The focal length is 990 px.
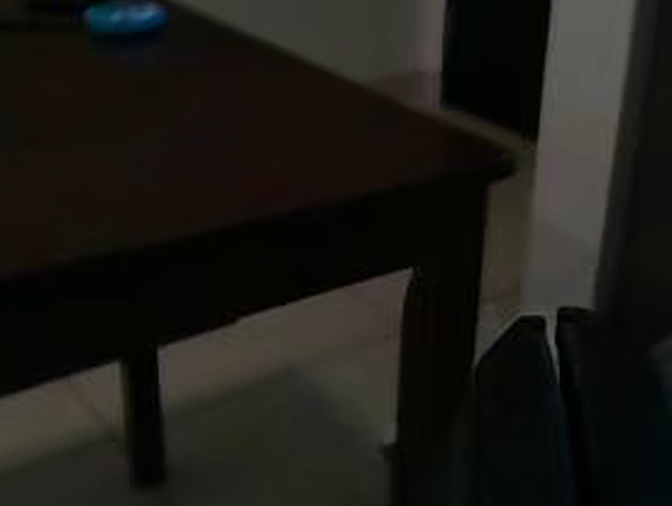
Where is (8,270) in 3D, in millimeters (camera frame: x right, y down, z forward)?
(-151, 8, 489)

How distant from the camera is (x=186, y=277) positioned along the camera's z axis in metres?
0.540

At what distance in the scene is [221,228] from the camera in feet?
1.750

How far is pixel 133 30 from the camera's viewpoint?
94.6 cm

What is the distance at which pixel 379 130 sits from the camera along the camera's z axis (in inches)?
27.55

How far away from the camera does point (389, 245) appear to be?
0.620 metres

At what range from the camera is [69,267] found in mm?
499

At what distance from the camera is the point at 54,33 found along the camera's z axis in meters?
0.963

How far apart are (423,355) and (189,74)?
1.046 ft

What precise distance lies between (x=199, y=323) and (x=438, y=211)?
166 mm

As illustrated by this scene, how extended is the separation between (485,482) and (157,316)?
477 millimetres

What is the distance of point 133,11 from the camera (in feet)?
3.140

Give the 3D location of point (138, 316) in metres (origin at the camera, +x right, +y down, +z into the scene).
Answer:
(-0.100, 0.032, 0.537)

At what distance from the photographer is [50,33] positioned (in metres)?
0.962

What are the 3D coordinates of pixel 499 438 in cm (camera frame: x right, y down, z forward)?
(1.3, 1.5, 8.2)
